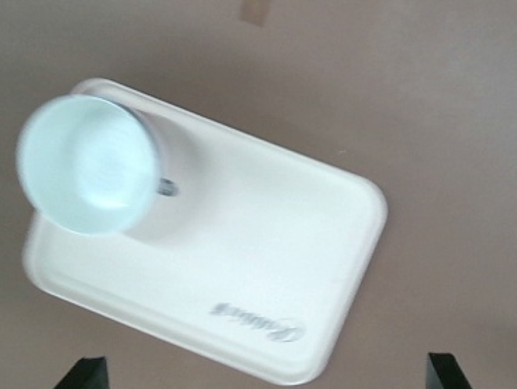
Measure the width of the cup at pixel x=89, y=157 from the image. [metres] 0.124
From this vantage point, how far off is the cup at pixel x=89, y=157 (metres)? 0.483
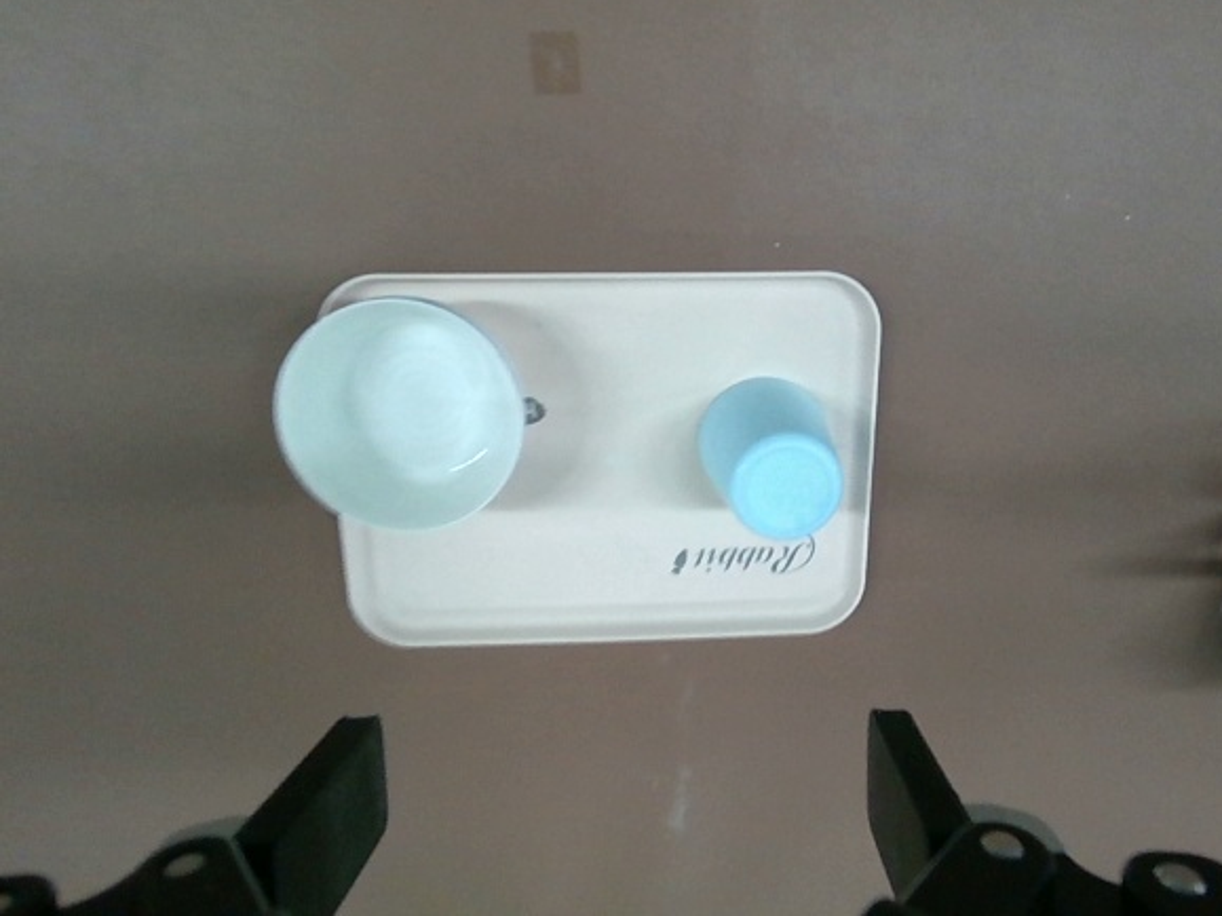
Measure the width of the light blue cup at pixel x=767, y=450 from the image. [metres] 0.064
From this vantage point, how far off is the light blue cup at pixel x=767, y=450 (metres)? 0.389
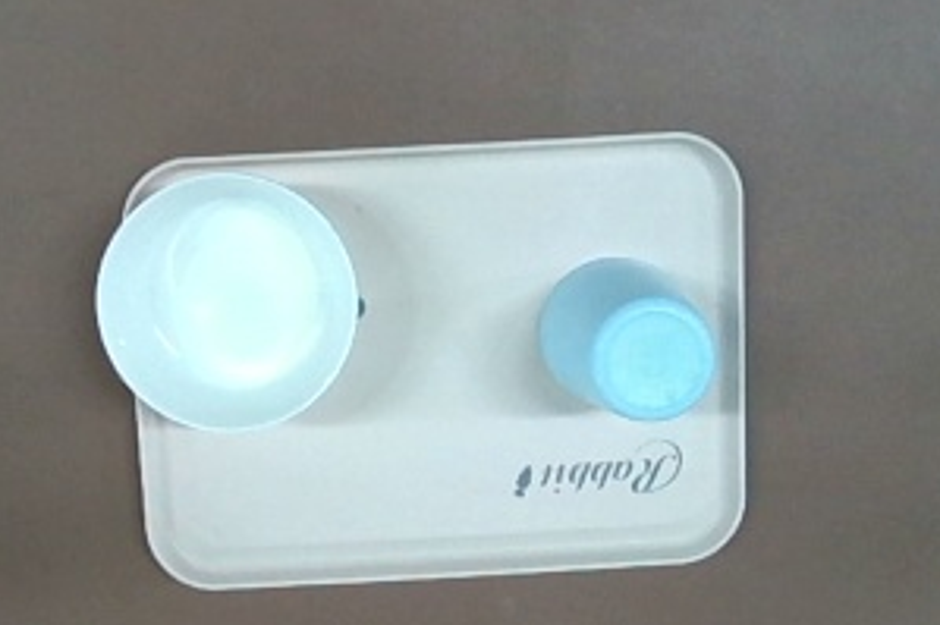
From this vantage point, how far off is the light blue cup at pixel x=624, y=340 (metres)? 0.527
